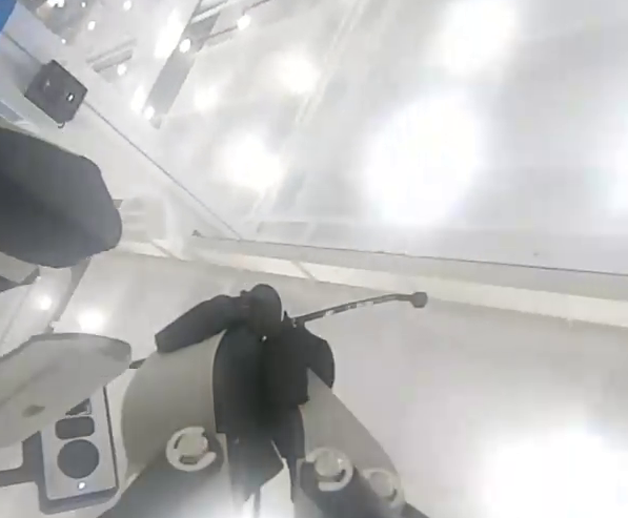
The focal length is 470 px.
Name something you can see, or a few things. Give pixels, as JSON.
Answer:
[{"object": "zip tie", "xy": [419, 299]}]

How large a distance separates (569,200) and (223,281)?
2.453 metres

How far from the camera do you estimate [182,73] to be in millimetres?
6202

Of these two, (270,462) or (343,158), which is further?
(343,158)

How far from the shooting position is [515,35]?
351.3cm

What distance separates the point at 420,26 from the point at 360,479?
4.451 meters

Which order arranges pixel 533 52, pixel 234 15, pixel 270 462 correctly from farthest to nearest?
pixel 234 15 > pixel 533 52 > pixel 270 462

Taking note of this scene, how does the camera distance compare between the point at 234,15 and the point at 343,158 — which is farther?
the point at 234,15

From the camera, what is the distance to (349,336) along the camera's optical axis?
2.816 metres

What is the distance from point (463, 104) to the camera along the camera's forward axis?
10.961 ft

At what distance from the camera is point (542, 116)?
9.967ft

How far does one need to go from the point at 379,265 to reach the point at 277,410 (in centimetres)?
250.3

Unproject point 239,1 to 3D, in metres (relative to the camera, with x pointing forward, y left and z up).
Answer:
(6.101, 0.930, 2.858)

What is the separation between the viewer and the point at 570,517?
5.306 feet

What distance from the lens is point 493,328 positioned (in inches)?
94.31

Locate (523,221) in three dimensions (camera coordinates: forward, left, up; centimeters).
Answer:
(268.6, -108.6, 14.8)

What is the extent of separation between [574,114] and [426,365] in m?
1.615

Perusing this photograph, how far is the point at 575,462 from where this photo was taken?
5.830 feet
